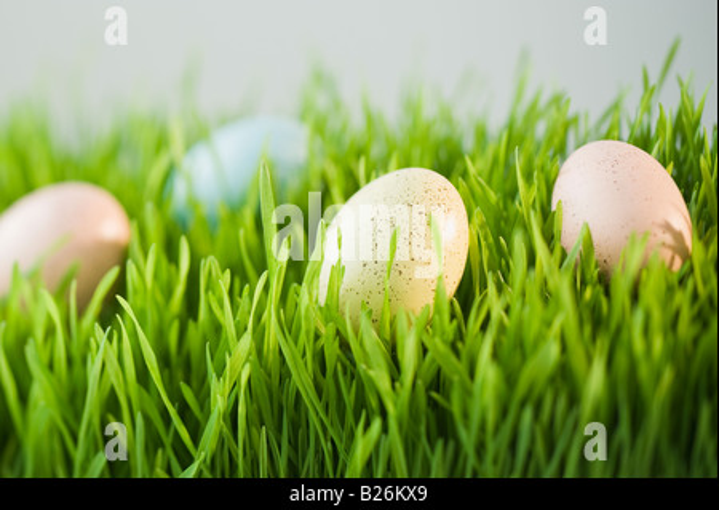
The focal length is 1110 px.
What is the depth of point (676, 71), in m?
0.412
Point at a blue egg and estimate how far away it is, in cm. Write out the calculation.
Pixel: (237, 163)
Edge pixels: (171, 199), (305, 127)
Size in pixels = √((305 − 171)² + (199 − 127)²) = 152 px
Physical size ≈ 5.7 cm
Depth = focal length × physical size / size in pixels = 1110 × 5.7 / 152 = 41.6 cm
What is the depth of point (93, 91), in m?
0.548
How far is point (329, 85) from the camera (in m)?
0.514
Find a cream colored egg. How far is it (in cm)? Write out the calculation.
Pixel: (413, 243)
Edge pixels: (323, 302), (452, 186)
Size in pixels = √((452 − 323)² + (302 − 186)²) = 173 px
Physical size ≈ 5.1 cm
Depth = focal length × physical size / size in pixels = 1110 × 5.1 / 173 = 32.7 cm
